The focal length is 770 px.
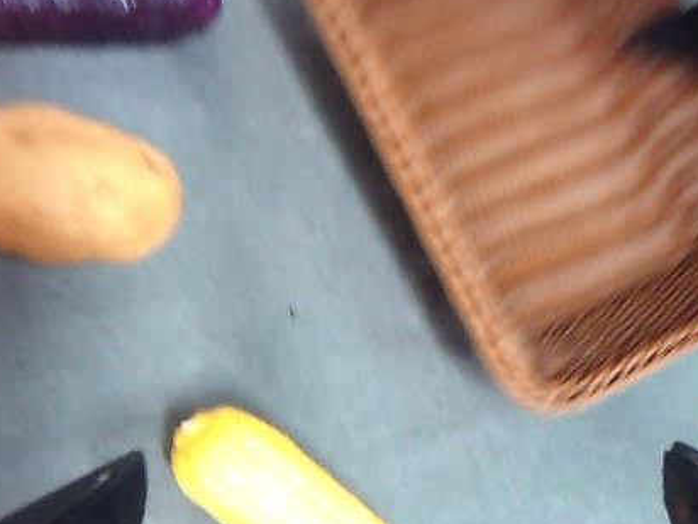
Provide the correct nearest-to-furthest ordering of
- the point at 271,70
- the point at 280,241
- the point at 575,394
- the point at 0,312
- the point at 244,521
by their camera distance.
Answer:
the point at 244,521 → the point at 0,312 → the point at 575,394 → the point at 280,241 → the point at 271,70

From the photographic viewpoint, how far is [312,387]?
364 millimetres

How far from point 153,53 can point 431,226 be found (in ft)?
0.563

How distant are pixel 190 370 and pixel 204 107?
0.140 metres

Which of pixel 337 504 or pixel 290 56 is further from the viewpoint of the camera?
pixel 290 56

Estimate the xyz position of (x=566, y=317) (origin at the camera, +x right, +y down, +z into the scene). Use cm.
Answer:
(12.2, 3.1, 42.4)

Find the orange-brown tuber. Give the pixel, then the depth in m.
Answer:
[53,182], 0.302 m

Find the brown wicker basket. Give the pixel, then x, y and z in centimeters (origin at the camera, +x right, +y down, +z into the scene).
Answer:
(565, 163), at (13.2, -6.0, 46.9)

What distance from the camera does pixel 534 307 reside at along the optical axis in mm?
426

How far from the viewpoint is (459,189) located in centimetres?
44.0

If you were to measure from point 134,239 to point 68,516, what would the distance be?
0.752 ft

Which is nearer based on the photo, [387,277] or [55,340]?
[55,340]

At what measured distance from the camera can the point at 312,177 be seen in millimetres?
413

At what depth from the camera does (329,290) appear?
1.278 feet

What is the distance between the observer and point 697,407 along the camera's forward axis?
453 millimetres

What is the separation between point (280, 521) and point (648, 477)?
0.231 m

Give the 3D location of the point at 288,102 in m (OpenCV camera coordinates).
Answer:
(-0.032, -0.086, 0.428)

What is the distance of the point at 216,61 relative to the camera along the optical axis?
0.421 metres

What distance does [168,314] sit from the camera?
13.91 inches
